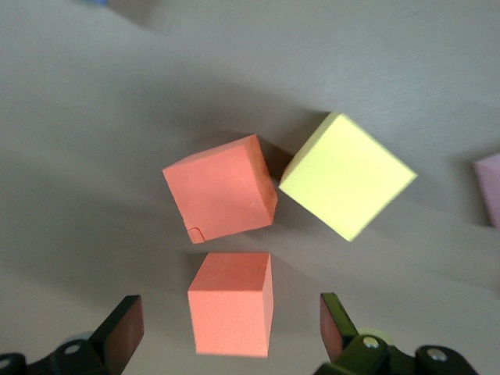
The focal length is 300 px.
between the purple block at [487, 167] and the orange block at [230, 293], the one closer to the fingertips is the orange block.
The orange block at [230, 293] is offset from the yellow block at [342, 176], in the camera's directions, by 7.2 cm to the left, 8.5 cm down and 3.5 cm forward.
